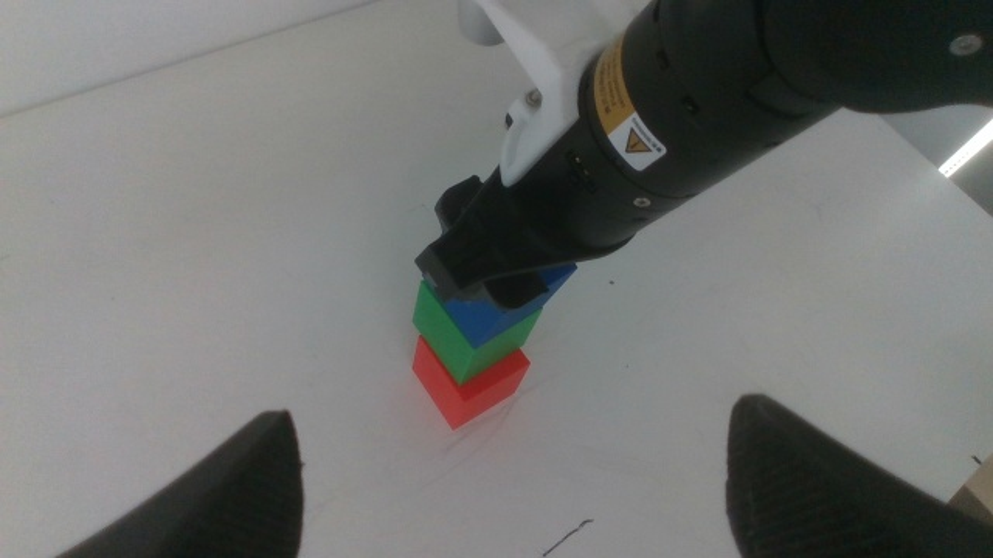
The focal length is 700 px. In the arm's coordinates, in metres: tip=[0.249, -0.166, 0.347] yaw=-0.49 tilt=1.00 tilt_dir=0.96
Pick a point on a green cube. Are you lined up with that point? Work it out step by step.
Green cube: at (463, 358)
Where the gripper would land, going straight down: below the picture
Offset right in the picture ~ 0.016 m
Offset up in the picture ~ 0.142 m
Picture right, in the arm's axes = (cos(yaw), sin(yaw)) = (cos(-0.49), sin(-0.49)) = (0.882, -0.471)
Picture up, in the arm's axes = (-sin(yaw), cos(yaw)) = (0.471, 0.882)
Move = offset right * picture right + offset up * picture up = 0.016 * (0.882, -0.471) + 0.142 * (0.471, 0.882) = (0.081, 0.118) m
Goal = tip + move = (0.249, -0.166) + (0.081, 0.118) = (0.330, -0.048) m
Length of the move = sqrt(0.081**2 + 0.118**2) = 0.143 m
Lined up (within 0.02 m)? 0.143 >= 0.02, so no
